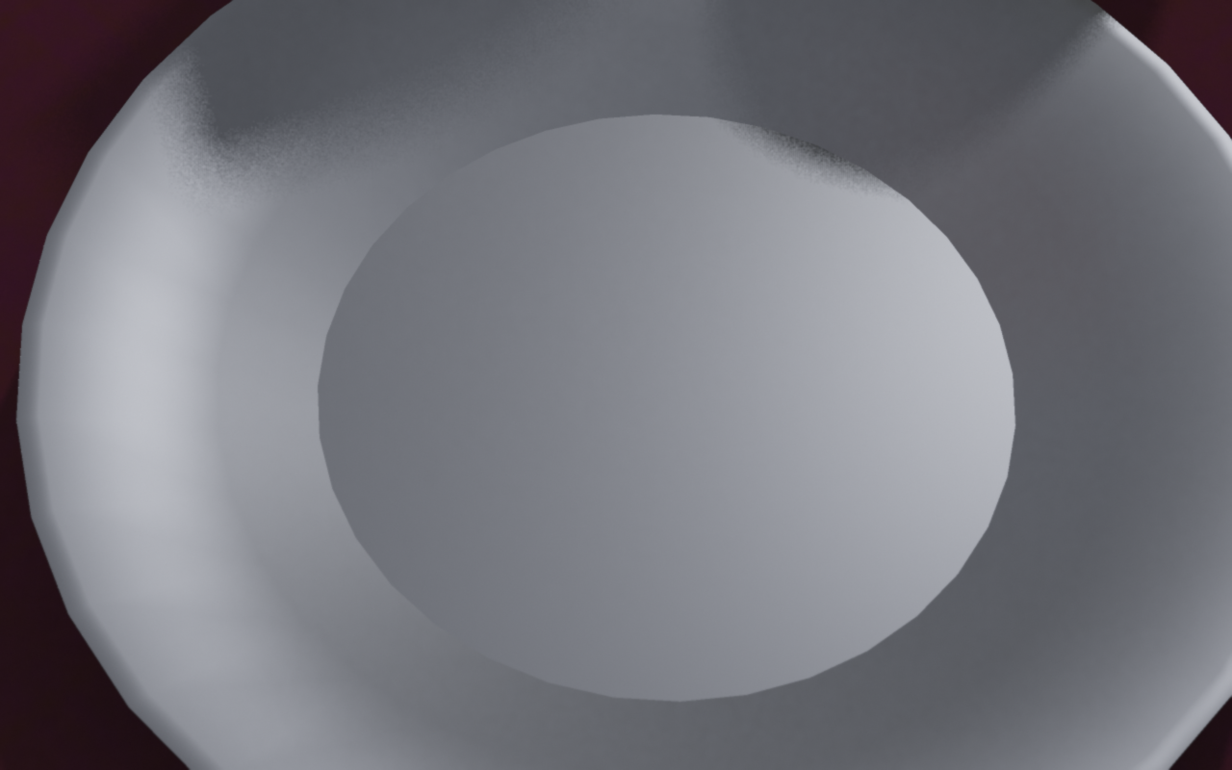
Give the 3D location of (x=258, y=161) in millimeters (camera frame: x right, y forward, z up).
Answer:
(-56, 311, 35)

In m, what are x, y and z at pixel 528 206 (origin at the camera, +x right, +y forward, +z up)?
(-0.014, 0.318, 0.028)

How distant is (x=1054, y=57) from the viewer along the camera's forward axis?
1.042ft

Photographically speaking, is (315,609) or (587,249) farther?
(587,249)

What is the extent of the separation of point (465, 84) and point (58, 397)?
8.7 centimetres

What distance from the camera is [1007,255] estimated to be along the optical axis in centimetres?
31.0

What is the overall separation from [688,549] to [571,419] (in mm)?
28

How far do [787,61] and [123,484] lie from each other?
12.9 cm

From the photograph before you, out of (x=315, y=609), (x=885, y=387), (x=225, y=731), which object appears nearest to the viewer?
(x=225, y=731)

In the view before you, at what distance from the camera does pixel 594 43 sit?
33.0cm

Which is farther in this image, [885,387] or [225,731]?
[885,387]

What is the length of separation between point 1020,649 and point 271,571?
103 millimetres

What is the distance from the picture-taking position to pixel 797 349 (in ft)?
0.99

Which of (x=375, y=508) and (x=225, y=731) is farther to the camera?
(x=375, y=508)

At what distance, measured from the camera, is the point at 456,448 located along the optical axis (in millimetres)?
293

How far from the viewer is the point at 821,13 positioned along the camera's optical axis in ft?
1.08

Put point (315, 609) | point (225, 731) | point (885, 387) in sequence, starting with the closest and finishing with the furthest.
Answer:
point (225, 731), point (315, 609), point (885, 387)

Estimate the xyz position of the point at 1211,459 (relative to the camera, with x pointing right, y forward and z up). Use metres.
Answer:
(0.083, 0.279, -0.010)

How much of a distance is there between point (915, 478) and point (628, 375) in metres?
0.04

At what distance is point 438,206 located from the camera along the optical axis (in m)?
0.32

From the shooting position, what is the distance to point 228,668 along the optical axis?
26.0cm

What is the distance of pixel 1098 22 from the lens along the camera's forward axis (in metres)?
0.32
